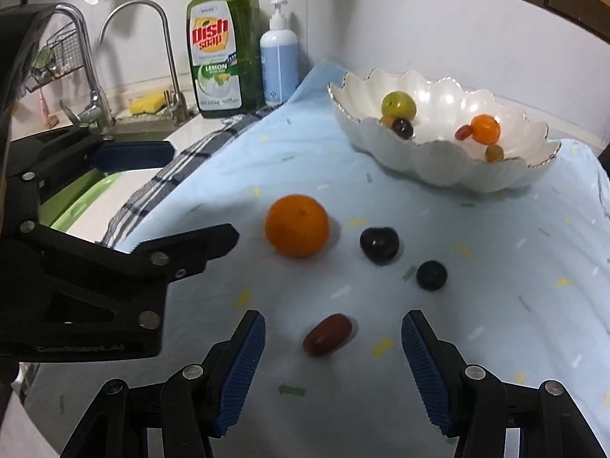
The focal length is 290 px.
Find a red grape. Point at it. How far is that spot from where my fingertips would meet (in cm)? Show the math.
Where the fingertips would meet: pixel (336, 316), depth ≈ 12.9 cm
Red grape: pixel (327, 334), depth ≈ 15.5 cm
Forward = object depth − fingertip depth = 15.5 − 12.9 = 2.6 cm
Right of the fingertips ≈ -0.4 cm
Down from the fingertips ≈ 1.8 cm
Total distance = √(forward² + right² + down²) = √(2.6² + (-0.4)² + 1.8²) = 3.2 cm
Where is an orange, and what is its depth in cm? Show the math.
Pixel: (298, 225)
Opposite edges: (264, 226), (330, 226)
Size in the image = 330 − 264 = 66 px
Physical size ≈ 4.6 cm
Depth = focal length × physical size / size in the image = 290 × 4.6 / 66 = 20.2 cm
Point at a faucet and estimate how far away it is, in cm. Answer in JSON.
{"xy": [169, 49], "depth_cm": 35.6}
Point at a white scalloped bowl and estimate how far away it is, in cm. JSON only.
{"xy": [447, 170], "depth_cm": 22.8}
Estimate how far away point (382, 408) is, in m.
0.13
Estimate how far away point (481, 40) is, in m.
0.33
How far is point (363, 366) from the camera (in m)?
0.15
